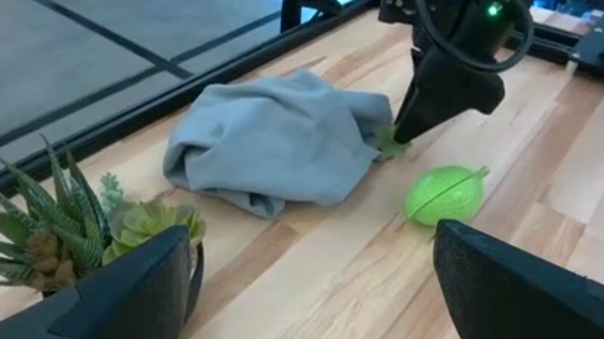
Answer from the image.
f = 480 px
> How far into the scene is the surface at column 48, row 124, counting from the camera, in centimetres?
192.3 cm from the camera.
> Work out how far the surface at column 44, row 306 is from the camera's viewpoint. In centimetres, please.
It's 6.6 cm away.
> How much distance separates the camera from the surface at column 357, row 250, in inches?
The depth is 15.6 in.
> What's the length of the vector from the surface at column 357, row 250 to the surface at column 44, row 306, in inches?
Estimated: 13.6 in.
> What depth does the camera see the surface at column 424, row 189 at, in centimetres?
It's roughly 41.1 cm from the lens.
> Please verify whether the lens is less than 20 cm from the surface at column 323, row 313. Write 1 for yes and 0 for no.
0
